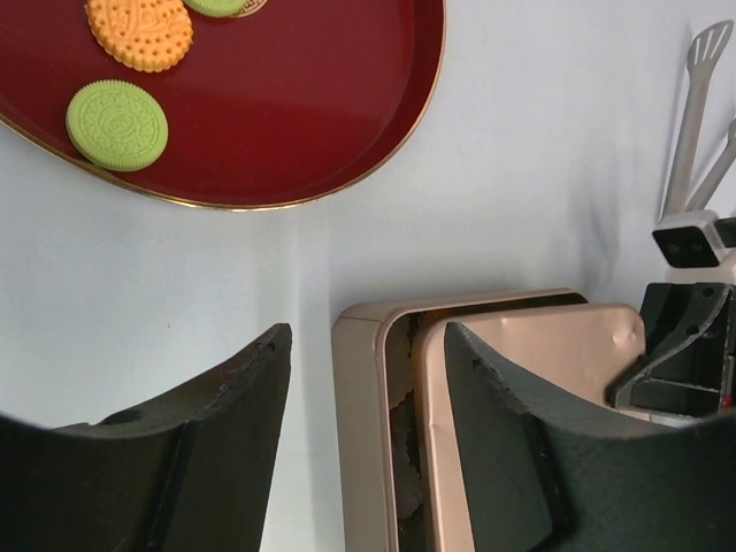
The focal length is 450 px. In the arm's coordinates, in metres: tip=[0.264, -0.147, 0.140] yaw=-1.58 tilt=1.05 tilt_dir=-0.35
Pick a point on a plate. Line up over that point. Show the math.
Plate: pixel (292, 98)
Where the gripper would land: (257, 324)
Gap right in the picture: about 0.018 m
Gap up in the picture: about 0.138 m
Picture right, in the arm's axes = (cos(yaw), sin(yaw)) = (cos(-1.58), sin(-1.58)) = (-0.009, -1.000)
Picture up, in the arm's axes = (-sin(yaw), cos(yaw)) = (1.000, -0.009)
Move = gap right * picture right + gap up * picture up = 0.018 * (-0.009, -1.000) + 0.138 * (1.000, -0.009) = (0.138, -0.019) m
Goal = tip + move = (0.264, -0.147) + (0.138, -0.019) = (0.402, -0.166) m
Distance to move = sqrt(0.138^2 + (-0.019)^2) = 0.139 m
Lined up to begin with (within 0.02 m)? 0.139 >= 0.02, so no
